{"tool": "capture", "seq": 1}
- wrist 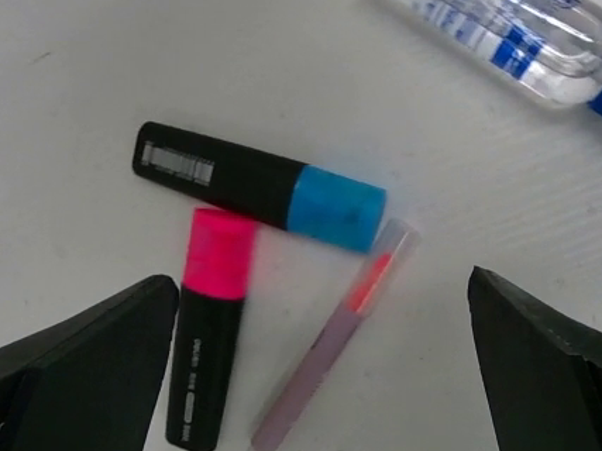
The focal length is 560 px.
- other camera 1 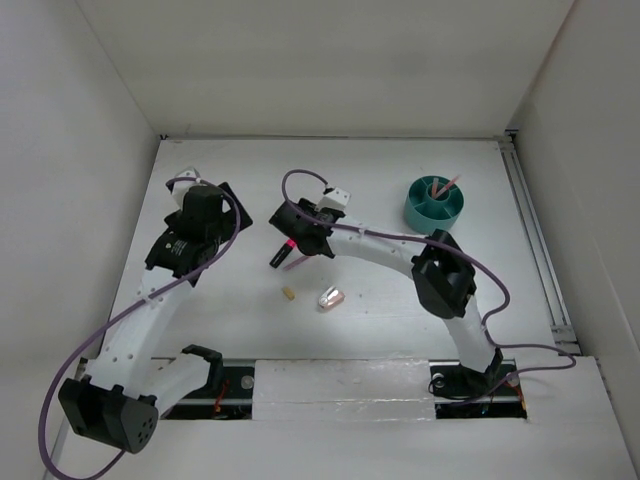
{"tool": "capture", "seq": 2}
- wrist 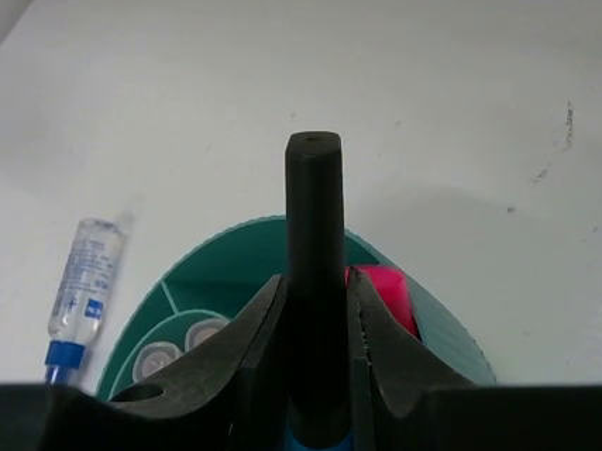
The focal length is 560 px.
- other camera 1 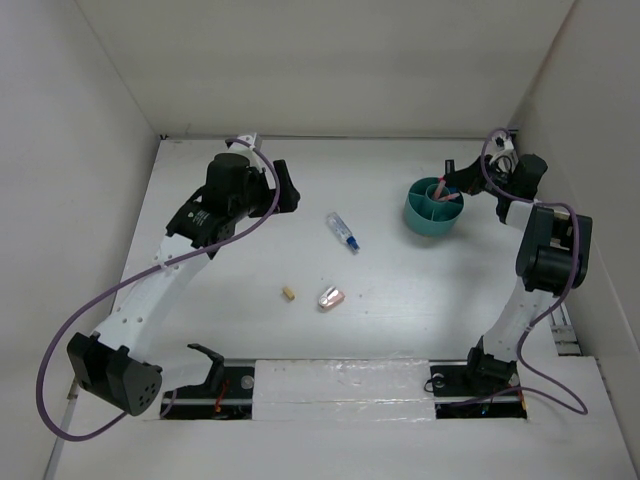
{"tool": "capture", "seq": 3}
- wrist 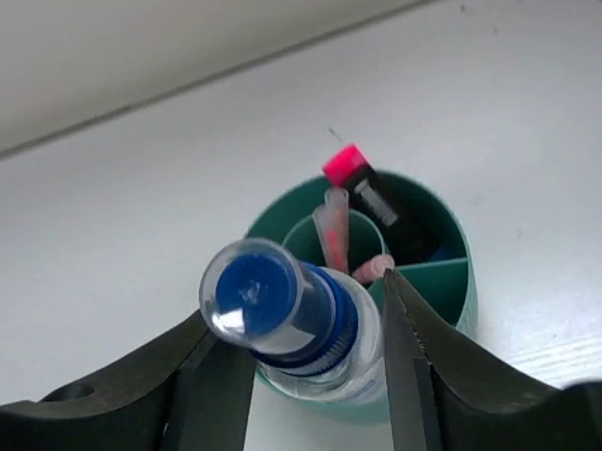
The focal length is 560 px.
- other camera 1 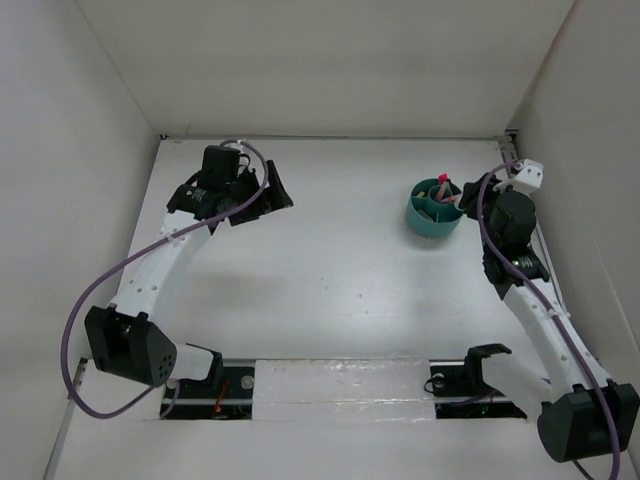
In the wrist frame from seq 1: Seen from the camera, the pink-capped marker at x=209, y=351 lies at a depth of 22.9 centimetres.
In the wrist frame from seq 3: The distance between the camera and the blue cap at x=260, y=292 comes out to 9.8 centimetres.
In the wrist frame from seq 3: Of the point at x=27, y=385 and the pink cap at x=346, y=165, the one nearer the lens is the pink cap at x=346, y=165.
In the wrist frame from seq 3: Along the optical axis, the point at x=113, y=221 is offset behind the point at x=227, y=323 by 44.3 centimetres.
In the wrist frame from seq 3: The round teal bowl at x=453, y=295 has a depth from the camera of 32.8 centimetres.
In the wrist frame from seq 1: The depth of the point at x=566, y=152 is 19.0 centimetres.
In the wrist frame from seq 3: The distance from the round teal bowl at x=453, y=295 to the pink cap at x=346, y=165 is 10.0 centimetres.
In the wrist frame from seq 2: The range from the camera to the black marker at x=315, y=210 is 12.1 centimetres.
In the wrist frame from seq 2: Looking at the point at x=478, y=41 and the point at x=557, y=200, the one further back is the point at x=478, y=41.
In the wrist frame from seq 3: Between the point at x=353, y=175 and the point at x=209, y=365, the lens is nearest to the point at x=209, y=365.
